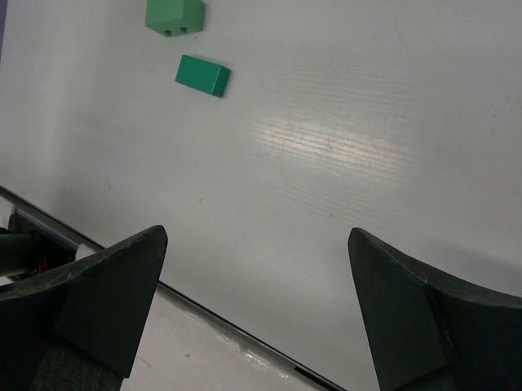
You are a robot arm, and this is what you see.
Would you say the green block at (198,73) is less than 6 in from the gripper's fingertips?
nope
